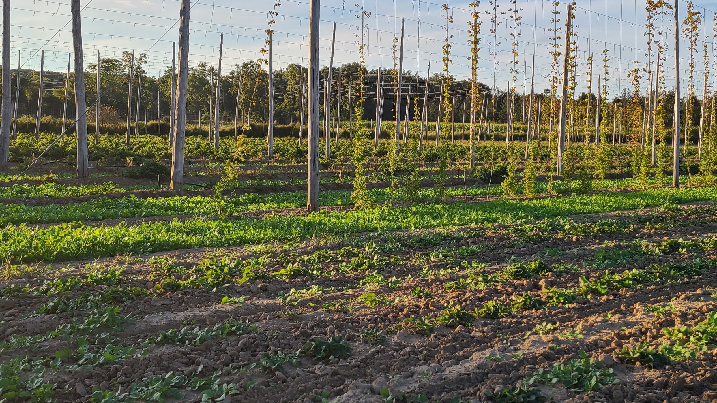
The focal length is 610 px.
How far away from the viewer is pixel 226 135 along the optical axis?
5556cm

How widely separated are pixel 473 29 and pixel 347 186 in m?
8.12

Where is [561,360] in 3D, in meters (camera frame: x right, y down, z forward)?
(1.90, 1.48, 5.65)

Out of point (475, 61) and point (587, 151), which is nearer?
point (475, 61)

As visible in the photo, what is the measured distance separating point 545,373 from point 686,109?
1429 inches

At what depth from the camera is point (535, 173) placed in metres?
22.7

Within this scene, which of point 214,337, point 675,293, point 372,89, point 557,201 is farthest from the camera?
point 372,89

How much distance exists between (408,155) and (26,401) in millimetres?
19203

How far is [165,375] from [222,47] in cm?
3049

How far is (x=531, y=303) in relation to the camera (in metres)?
7.50

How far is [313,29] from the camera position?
1558 cm

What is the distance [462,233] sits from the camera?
12.6 metres

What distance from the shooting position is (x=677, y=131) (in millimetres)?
25768

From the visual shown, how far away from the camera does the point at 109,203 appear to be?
1627 cm

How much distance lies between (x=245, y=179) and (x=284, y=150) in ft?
42.8

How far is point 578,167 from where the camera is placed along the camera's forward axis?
23.4 metres

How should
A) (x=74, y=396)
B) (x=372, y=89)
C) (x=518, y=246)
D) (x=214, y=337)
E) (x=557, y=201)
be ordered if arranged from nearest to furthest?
(x=74, y=396) < (x=214, y=337) < (x=518, y=246) < (x=557, y=201) < (x=372, y=89)

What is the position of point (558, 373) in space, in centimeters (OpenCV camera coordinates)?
(173, 148, 523)

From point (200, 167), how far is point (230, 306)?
22.8 meters

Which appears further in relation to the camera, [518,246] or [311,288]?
[518,246]

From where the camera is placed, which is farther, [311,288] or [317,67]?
[317,67]

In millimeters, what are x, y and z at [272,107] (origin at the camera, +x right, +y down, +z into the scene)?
(-4510, -4966, 31992)

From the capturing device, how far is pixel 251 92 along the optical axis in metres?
41.8
